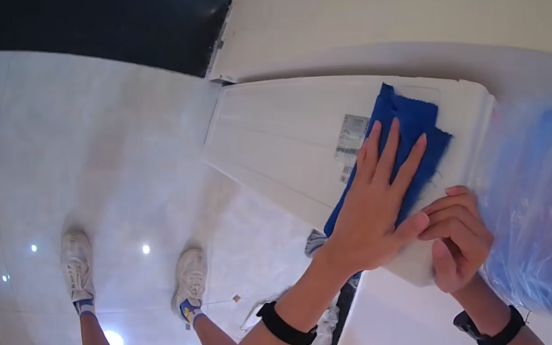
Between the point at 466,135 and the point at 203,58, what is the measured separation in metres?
0.752

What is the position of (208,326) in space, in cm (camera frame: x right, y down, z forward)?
(-23.1, 46.3, 75.6)

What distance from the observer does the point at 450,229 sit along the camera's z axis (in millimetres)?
219

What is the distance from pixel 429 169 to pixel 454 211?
56 millimetres

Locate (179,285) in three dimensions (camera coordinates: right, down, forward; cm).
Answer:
(-34.9, 37.5, 87.1)

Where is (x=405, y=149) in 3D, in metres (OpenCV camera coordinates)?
(0.142, -0.028, 0.285)

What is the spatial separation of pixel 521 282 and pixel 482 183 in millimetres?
117

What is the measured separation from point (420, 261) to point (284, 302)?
0.166m

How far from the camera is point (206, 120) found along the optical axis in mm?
856

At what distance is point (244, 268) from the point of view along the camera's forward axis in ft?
3.499

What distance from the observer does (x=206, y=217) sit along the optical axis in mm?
936

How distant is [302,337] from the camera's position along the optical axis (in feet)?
0.938

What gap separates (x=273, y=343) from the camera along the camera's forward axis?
0.276 m

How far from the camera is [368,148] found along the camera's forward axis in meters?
0.321

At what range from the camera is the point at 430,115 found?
0.888 ft

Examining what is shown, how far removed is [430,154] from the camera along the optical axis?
0.879 ft
